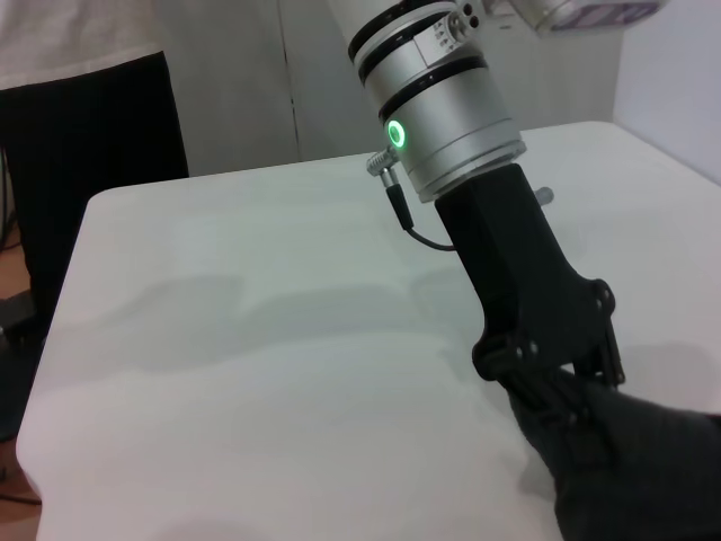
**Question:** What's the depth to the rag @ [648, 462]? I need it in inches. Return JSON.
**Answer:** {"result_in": 10.6}

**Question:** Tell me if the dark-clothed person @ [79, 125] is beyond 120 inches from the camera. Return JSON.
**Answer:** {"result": false}

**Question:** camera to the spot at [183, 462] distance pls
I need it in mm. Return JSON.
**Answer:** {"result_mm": 390}

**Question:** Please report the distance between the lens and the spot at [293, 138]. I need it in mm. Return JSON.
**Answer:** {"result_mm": 1969}

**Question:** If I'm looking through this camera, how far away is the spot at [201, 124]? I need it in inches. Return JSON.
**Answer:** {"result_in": 77.1}

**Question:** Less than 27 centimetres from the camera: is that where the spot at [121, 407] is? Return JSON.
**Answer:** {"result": false}

